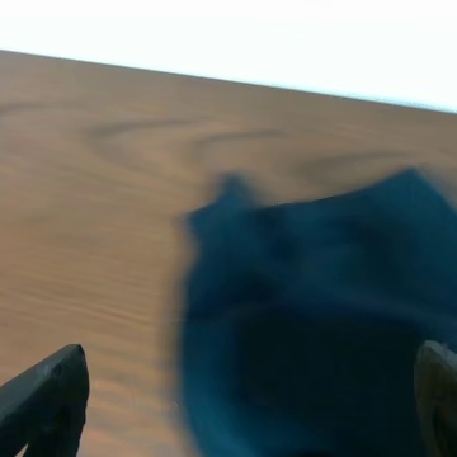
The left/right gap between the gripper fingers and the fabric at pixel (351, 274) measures 8.1 centimetres to the right.
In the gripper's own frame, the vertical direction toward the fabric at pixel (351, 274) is down.
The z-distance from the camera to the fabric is 32.7 centimetres.
